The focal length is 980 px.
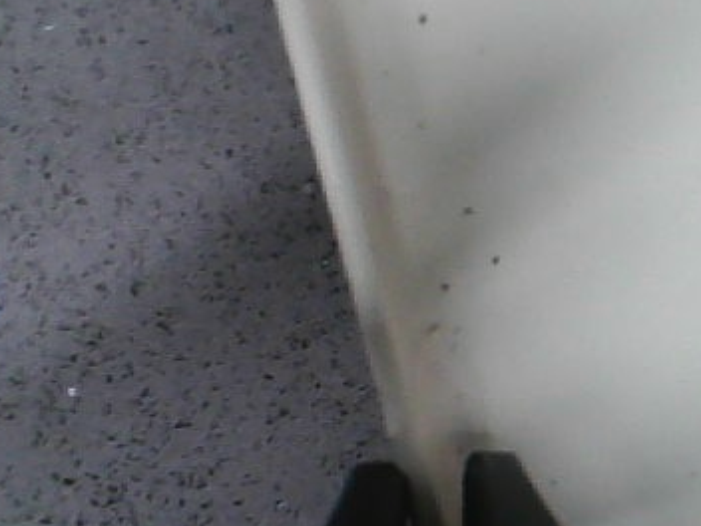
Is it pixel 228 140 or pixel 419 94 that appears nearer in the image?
pixel 419 94

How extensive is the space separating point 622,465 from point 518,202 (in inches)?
1.49

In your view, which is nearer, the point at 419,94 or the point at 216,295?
the point at 419,94

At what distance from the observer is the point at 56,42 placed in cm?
27.4

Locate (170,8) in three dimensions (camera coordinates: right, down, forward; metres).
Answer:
(-0.048, -0.069, 0.273)

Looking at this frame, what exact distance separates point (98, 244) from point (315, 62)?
0.497ft

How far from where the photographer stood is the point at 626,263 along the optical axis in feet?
0.413

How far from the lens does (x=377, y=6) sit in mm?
124

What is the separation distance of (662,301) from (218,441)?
0.528 ft

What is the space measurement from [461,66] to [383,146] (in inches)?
0.56

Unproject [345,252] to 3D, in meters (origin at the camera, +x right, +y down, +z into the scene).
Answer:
(-0.001, -0.002, 0.167)

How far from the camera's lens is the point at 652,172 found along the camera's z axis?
125 mm

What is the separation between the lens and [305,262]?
0.265 meters

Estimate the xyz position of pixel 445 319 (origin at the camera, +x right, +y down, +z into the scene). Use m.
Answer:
(0.012, 0.007, 0.129)

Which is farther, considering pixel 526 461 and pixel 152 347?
pixel 152 347

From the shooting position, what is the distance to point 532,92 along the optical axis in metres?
0.124

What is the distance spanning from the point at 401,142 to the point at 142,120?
0.518 feet

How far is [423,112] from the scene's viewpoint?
0.414 ft

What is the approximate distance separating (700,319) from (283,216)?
6.13 inches

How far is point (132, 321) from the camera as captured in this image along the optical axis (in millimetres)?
266

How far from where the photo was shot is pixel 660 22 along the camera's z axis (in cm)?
12.2
